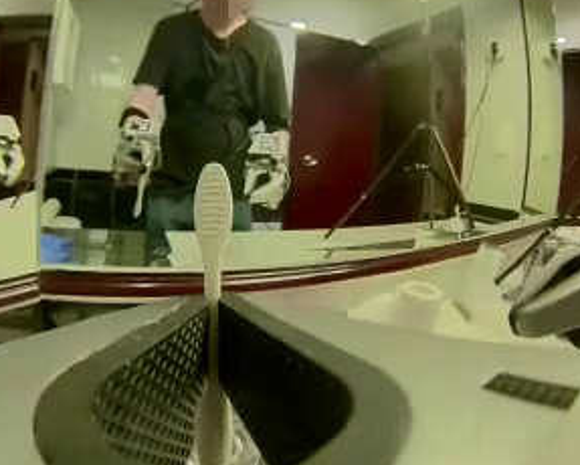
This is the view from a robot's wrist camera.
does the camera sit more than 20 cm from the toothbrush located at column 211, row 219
no
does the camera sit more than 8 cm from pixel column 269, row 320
yes
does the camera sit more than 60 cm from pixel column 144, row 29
yes
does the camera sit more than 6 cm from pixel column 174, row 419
yes
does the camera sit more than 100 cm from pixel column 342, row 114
yes
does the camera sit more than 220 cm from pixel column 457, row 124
no
